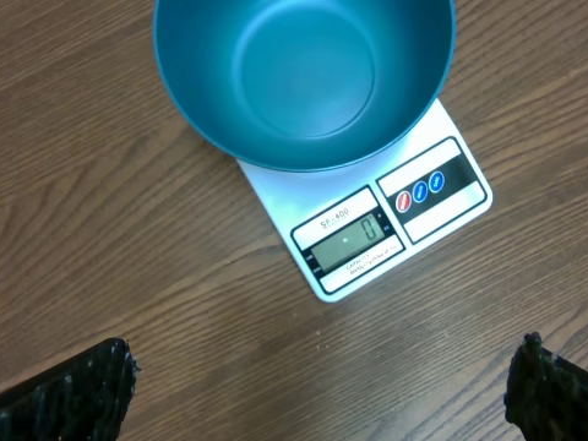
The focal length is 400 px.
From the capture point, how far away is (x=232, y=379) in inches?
12.02

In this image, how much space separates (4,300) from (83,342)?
72 millimetres

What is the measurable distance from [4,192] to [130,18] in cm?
17.4

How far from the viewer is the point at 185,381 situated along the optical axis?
30.8 centimetres

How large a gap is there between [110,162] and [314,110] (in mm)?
170

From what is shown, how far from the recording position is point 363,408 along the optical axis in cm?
29.4

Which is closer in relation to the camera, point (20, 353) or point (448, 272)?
point (448, 272)

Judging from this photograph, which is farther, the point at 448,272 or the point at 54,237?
the point at 54,237

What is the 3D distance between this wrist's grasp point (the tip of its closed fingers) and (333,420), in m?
0.233

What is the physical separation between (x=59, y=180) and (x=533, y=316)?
387 mm

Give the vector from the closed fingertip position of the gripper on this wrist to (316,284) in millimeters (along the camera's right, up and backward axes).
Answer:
(10, -13, -195)

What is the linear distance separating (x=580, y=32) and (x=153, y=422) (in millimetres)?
457

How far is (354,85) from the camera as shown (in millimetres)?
278

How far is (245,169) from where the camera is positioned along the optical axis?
29.8 cm

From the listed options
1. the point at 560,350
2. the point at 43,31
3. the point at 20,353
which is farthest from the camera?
the point at 43,31

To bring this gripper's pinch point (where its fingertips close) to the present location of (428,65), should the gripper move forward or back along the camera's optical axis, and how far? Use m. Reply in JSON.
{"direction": "forward", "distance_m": 0.141}

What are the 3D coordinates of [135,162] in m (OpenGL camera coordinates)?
(-0.125, 0.046, -0.328)

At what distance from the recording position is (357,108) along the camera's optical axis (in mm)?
276

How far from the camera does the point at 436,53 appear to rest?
225 mm

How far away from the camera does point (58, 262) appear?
0.326 meters

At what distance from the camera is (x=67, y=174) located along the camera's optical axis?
1.090 feet

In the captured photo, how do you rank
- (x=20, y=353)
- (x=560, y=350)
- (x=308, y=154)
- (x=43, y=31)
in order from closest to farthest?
(x=308, y=154) < (x=560, y=350) < (x=20, y=353) < (x=43, y=31)

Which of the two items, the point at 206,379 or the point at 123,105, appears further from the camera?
the point at 123,105

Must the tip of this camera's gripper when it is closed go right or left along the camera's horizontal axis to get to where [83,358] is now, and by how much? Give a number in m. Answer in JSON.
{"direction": "left", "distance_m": 0.049}

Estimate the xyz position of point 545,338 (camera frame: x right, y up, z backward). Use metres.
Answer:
(0.192, -0.090, -0.287)

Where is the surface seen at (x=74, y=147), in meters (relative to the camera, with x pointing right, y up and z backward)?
(-0.176, 0.059, -0.334)

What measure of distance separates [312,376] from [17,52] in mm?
356
